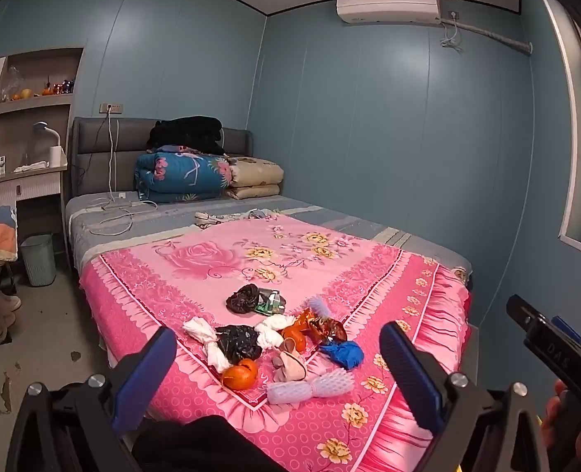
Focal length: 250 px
### Depth estimate for the pink bedspread located at [236, 264], please.
About 85.7 centimetres.

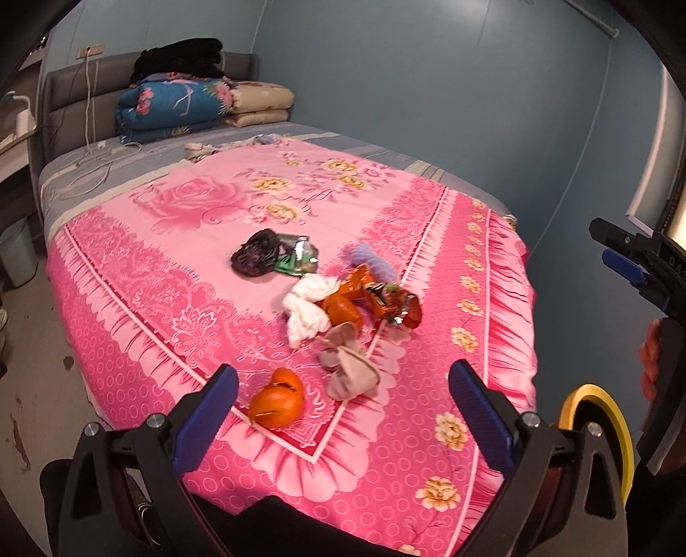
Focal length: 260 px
### Depth estimate for the dark crumpled bag located at [255, 257], please.
About 37.9 centimetres.

